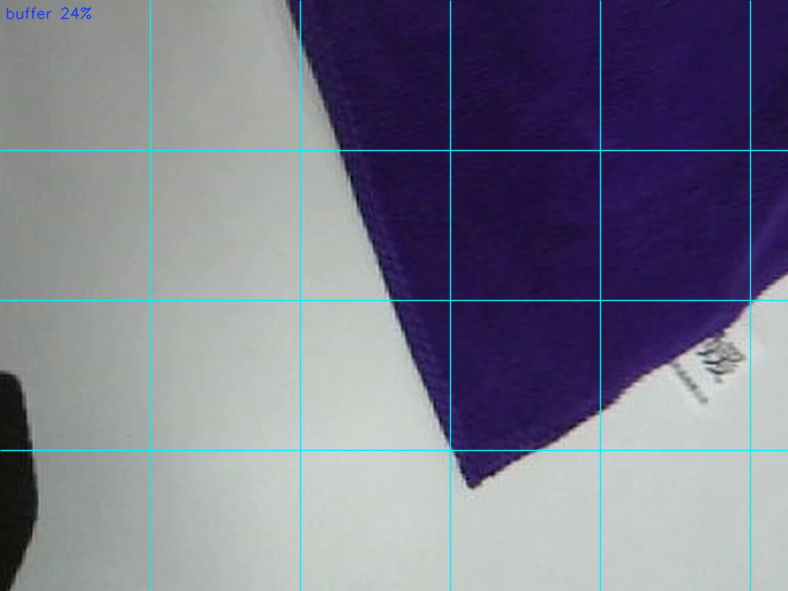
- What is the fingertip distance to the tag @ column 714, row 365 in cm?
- 16.3 centimetres
